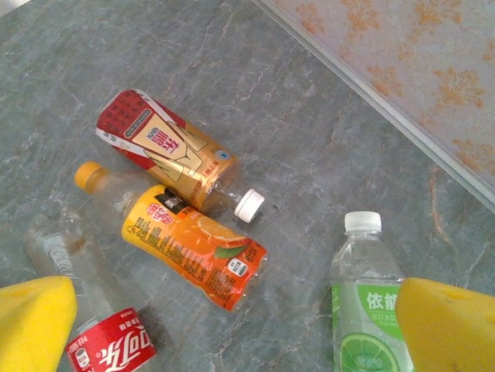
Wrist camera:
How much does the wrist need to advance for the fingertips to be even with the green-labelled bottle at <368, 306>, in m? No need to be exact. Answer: 0.11 meters from the fingertips.
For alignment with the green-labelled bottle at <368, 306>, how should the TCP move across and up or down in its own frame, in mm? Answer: Go 106 millimeters to the right and 136 millimeters down.
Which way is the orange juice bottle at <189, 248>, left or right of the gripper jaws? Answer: Left, judging by the image.
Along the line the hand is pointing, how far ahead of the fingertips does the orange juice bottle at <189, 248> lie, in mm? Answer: Close to 150 millimeters.
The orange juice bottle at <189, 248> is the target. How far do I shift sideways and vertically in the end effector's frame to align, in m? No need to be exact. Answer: To center the orange juice bottle at <189, 248> on the tool axis, the gripper moves 0.04 meters to the left and 0.11 meters down.
